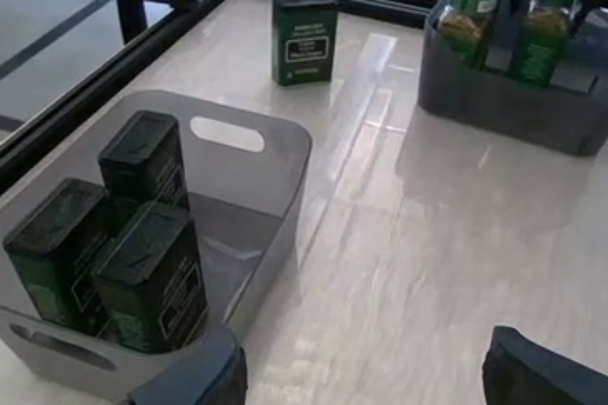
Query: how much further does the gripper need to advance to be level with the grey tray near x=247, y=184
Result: 301 mm.
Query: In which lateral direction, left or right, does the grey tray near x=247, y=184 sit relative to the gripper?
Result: Left.
